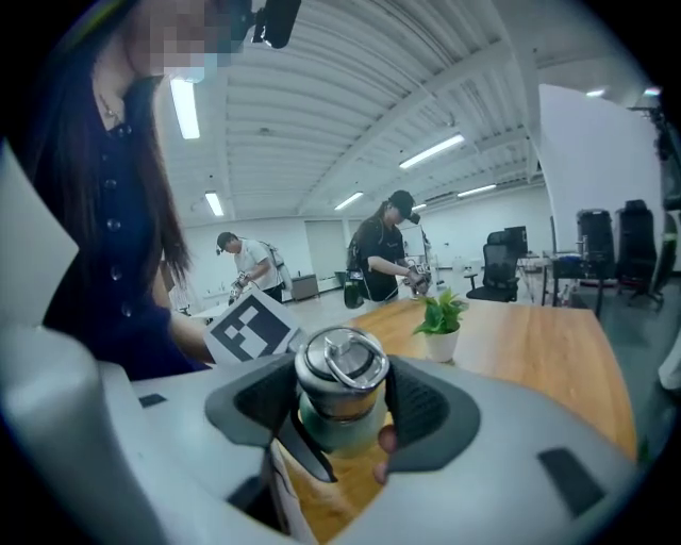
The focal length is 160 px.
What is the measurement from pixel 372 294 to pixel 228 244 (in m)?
1.532

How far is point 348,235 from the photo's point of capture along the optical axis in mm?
5048

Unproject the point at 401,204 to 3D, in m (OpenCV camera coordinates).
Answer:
(0.400, -0.454, 0.989)

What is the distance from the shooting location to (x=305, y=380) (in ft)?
0.221

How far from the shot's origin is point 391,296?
116.1 cm

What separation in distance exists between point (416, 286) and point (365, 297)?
1.280 ft

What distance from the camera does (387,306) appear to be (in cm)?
98.5

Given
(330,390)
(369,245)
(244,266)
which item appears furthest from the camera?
(244,266)

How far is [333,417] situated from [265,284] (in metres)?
1.817

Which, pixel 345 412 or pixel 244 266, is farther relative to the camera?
pixel 244 266

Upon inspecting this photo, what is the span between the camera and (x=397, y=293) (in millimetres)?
1189

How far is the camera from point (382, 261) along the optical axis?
987mm

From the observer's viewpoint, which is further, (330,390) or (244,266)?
(244,266)

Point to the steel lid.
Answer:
[341, 367]

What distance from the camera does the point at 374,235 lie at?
103.1cm

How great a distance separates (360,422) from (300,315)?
3.554 metres

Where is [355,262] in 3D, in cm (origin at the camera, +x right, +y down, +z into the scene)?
(9.9, -7.2, 110.5)

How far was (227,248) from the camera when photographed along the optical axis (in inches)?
58.66
